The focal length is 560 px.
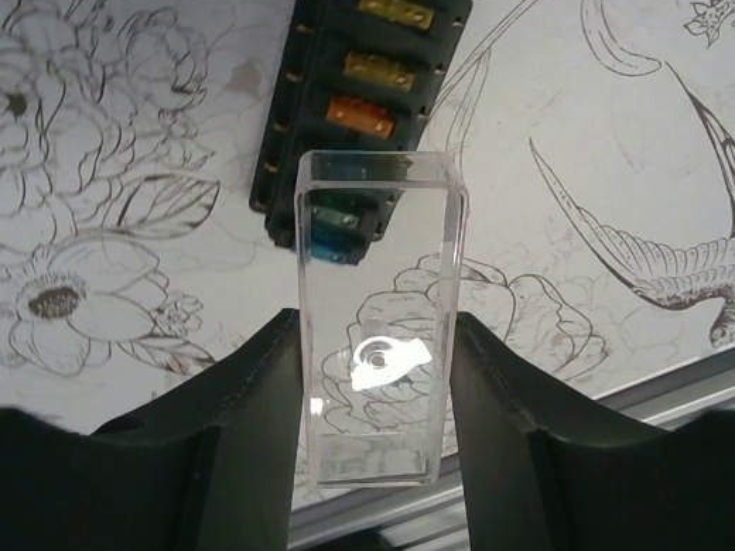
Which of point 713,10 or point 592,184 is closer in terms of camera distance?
point 713,10

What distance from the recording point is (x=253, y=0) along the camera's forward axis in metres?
0.171

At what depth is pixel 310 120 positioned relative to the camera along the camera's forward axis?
0.540ft

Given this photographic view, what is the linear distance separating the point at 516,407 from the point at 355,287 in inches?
2.59

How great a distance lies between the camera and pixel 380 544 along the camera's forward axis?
0.356 meters

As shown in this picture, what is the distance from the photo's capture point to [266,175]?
196 mm

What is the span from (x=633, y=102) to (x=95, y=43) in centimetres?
18.6

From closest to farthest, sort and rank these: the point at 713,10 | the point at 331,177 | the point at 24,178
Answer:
the point at 331,177 < the point at 713,10 < the point at 24,178

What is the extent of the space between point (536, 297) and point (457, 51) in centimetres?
11.7

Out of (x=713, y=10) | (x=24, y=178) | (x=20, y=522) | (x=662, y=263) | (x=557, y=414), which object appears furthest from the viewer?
(x=662, y=263)

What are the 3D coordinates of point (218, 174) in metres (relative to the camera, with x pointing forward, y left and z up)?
(0.205, 0.055, 0.037)

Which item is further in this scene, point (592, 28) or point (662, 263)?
point (662, 263)

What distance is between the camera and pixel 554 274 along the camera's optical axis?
0.794 feet

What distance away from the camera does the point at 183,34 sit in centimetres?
17.6

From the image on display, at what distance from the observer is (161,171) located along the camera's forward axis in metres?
0.203

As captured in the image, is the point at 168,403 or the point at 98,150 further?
the point at 98,150

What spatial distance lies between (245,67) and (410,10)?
6.5 cm

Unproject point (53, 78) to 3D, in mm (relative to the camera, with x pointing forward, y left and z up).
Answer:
(182, 104, 65)

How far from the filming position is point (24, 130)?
192 mm

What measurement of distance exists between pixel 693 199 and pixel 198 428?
222 mm

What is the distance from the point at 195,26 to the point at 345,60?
57 millimetres

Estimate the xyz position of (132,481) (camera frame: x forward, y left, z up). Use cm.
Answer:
(3.9, 1.6, -1.4)

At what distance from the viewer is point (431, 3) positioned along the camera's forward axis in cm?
14.7
